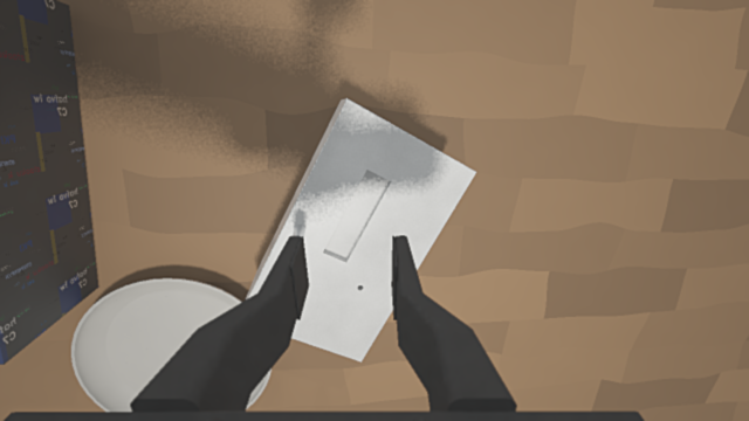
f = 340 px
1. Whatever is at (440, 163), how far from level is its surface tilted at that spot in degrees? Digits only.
0
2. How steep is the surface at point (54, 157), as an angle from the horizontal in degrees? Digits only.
90
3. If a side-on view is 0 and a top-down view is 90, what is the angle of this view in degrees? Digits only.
71
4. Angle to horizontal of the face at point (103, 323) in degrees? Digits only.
31
